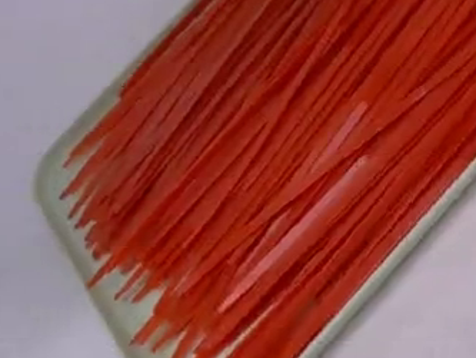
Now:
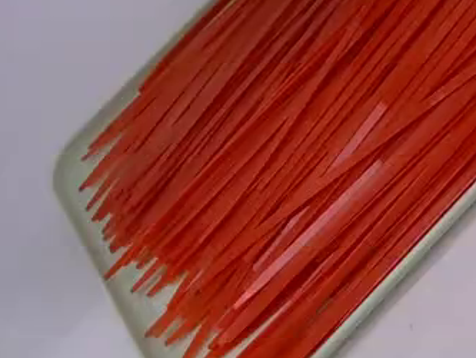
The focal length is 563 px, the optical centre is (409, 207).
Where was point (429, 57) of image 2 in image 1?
[409, 55]
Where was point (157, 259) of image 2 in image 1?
[142, 264]
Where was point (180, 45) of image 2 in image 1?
[160, 48]
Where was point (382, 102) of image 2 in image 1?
[363, 101]
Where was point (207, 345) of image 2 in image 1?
[193, 350]
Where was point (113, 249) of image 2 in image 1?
[96, 256]
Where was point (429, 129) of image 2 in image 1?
[411, 126]
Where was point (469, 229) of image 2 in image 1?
[453, 225]
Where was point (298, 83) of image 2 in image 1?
[279, 84]
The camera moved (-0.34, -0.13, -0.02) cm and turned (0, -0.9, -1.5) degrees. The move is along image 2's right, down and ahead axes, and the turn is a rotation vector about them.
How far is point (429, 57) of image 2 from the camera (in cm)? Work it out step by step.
Match in image 1: (409, 55)
Lens distortion: small
Without the rotation = (409, 55) rotated by (0, 0.9, 1.5) degrees = (422, 55)
Shift in x = 422 - 429 = -7 px, too small to triangulate
Estimated depth ~ 30.1 cm
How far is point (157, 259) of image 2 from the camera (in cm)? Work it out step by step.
Match in image 1: (142, 264)
Lens distortion: small
Without the rotation = (142, 264) rotated by (0, 0.9, 1.5) degrees = (151, 257)
Shift in x = 151 - 157 = -6 px, too small to triangulate
Estimated depth ~ 32.0 cm
